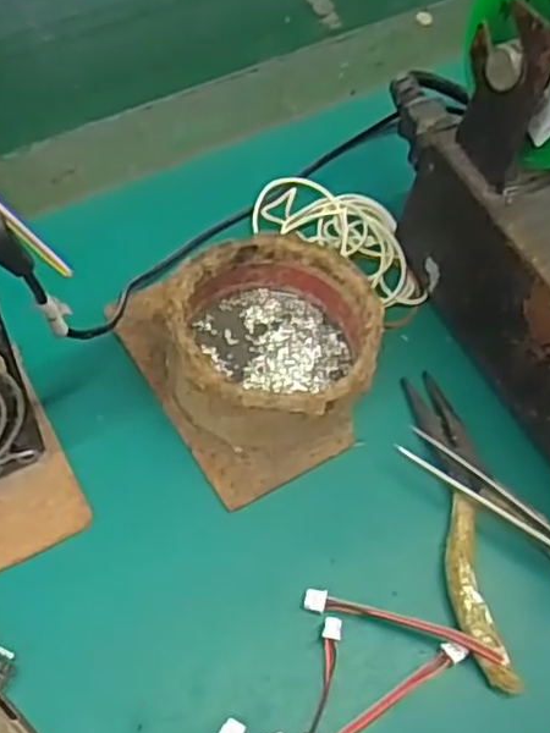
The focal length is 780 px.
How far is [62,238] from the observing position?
366mm

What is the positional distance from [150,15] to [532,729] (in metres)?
0.410

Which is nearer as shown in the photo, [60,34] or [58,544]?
[58,544]

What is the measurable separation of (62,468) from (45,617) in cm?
6.0

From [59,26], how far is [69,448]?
10.23 inches

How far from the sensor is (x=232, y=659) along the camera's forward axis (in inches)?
11.02

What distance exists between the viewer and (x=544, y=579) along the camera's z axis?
30.8 cm

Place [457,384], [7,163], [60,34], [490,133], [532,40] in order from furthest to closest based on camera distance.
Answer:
[60,34], [7,163], [457,384], [490,133], [532,40]

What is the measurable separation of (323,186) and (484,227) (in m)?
0.107

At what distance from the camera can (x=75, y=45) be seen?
0.442m

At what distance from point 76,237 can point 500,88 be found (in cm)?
19.1

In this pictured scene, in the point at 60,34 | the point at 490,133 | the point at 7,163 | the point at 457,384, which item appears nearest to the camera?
the point at 490,133

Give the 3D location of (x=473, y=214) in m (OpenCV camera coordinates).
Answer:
(0.078, -0.059, 0.321)

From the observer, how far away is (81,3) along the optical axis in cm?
45.8

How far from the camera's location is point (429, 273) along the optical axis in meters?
0.362

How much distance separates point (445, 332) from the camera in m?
0.365

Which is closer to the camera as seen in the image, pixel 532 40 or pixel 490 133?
pixel 532 40

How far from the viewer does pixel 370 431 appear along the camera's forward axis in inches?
13.13

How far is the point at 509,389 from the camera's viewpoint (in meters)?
0.340

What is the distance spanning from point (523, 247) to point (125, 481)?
17.8 cm

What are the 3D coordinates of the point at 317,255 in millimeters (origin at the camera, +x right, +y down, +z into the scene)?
(17, -45, 334)

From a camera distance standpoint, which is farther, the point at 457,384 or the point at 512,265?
the point at 457,384

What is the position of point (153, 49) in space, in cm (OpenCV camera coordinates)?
(-6.8, -17.4, 44.8)
